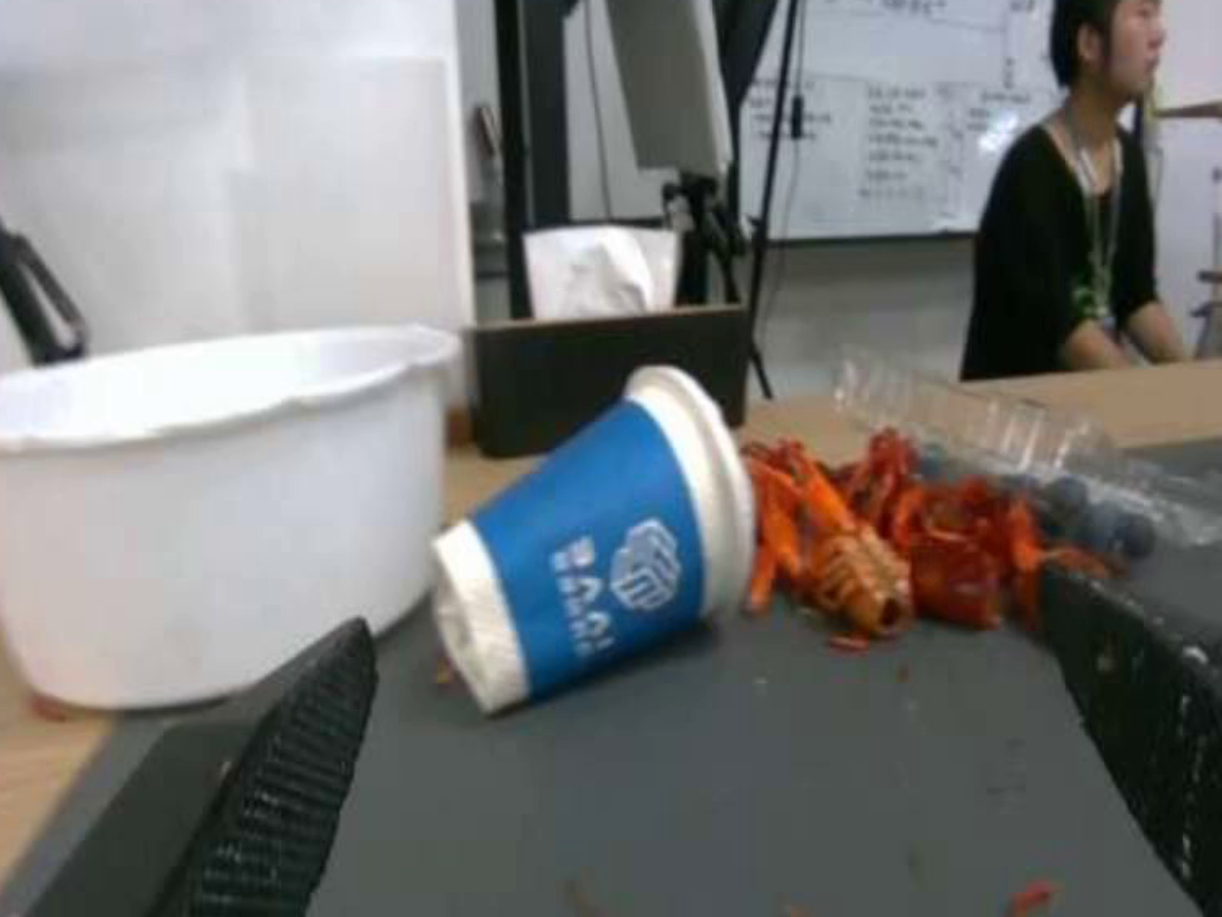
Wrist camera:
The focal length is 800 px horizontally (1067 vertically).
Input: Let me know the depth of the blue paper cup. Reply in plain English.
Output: 12.4 inches from the camera.
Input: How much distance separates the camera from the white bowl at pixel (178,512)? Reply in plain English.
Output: 11.7 inches from the camera.
